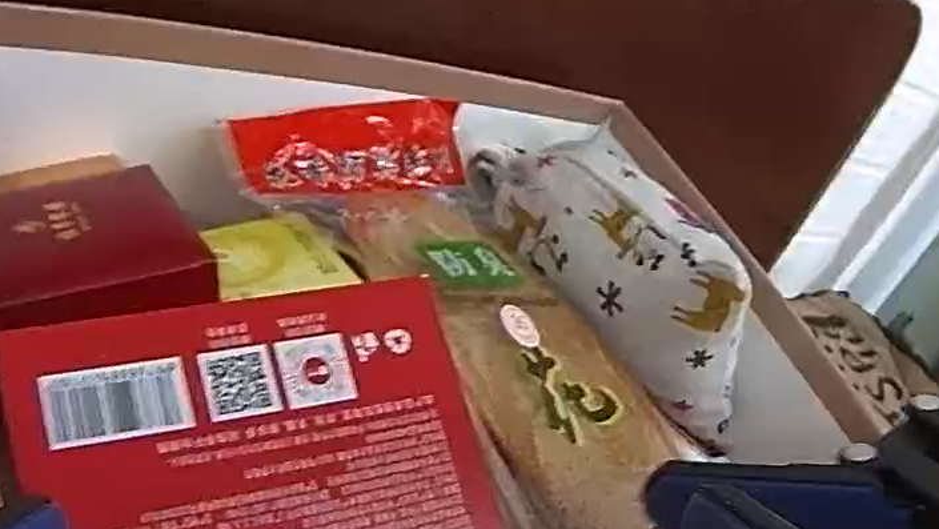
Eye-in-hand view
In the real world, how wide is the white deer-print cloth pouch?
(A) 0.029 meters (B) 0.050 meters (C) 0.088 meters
(B)
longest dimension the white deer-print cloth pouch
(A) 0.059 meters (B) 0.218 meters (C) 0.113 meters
(C)
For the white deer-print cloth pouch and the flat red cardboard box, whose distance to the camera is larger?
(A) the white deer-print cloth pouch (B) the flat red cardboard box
(A)
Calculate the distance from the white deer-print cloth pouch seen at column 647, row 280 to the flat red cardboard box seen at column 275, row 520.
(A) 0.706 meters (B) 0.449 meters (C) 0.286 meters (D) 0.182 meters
(D)
